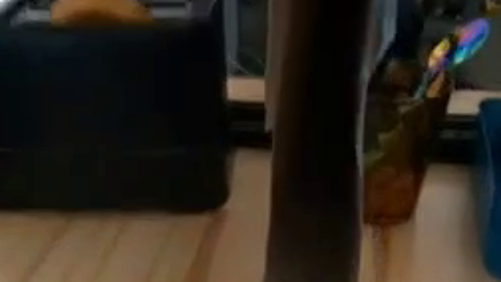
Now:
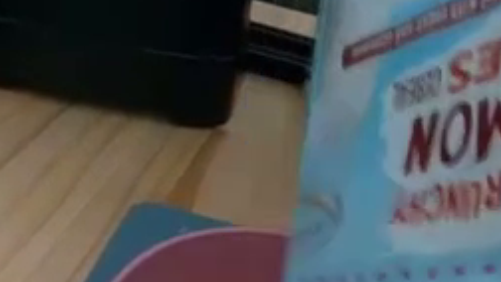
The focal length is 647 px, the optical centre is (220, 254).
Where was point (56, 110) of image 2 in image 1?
[62, 223]
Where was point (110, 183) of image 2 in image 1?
out of view
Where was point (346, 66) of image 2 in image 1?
moved
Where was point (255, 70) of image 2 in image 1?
[244, 145]
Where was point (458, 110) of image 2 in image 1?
moved
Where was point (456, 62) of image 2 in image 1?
moved
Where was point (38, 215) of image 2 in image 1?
out of view
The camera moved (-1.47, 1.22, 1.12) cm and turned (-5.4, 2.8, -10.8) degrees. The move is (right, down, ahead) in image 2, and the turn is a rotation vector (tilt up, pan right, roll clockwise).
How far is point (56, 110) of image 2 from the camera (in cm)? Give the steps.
Match in image 1: (62, 223)
Lens distortion: small
Without the rotation = (62, 223) rotated by (5.4, -2.8, 10.8) degrees = (41, 128)
Parallax in y = 128 − 110 = 18 px
Pixels from centre = 128 − 254 = -126 px
Depth = (focal length × move down − pixels from centre × move ahead) / parallax = (647 × 1.22 − (-126) × 1.12) / 18 = (789.34 − (-141.12)) / 18 = 930.46 / 18 = 51.7 cm
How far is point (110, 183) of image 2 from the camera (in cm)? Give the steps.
Match in image 1: out of view, so can't triangulate
Depth by eye ≈ 45.8 cm
